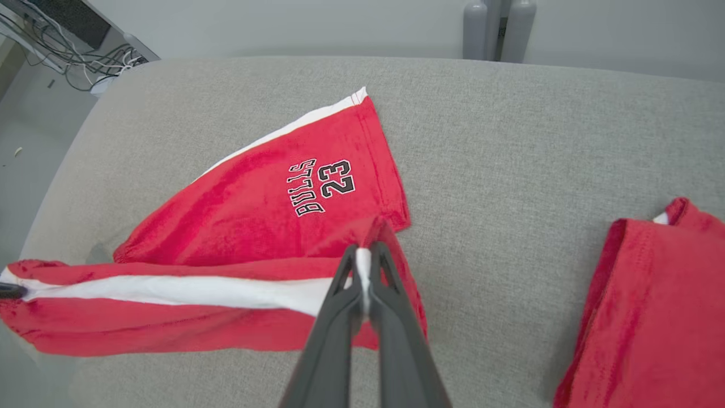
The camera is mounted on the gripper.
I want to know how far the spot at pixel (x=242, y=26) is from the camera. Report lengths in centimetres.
64.0 centimetres or so.
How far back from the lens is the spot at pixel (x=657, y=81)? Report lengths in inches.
It's about 8.9 inches away.
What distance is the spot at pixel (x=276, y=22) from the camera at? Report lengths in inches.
Depth: 23.7 inches.
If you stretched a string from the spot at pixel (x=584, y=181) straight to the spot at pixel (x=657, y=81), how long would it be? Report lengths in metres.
approx 0.127 metres
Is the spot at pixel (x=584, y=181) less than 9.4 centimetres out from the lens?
Nope
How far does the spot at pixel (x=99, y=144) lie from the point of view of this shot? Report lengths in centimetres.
Looks like 41.4 centimetres.
